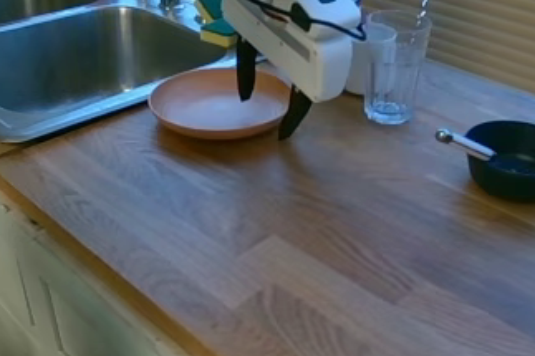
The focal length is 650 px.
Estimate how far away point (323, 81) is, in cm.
68.5
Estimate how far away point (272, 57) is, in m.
0.75
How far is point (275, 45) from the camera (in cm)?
73.5
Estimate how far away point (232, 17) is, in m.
0.79
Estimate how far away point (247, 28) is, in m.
0.77
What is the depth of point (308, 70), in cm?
70.1
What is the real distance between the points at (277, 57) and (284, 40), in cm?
2.5
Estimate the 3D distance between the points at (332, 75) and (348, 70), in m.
0.02
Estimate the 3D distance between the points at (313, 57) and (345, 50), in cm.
3.3
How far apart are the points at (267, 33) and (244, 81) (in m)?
0.10
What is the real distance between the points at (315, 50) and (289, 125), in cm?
13.1
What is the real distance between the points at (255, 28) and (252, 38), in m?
0.01
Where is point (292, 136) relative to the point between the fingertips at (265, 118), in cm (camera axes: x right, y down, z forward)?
3.3, 2.5, -2.6
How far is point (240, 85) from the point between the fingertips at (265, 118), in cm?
5.3
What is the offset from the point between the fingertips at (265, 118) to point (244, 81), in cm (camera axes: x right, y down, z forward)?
-2.7, -4.5, -0.7
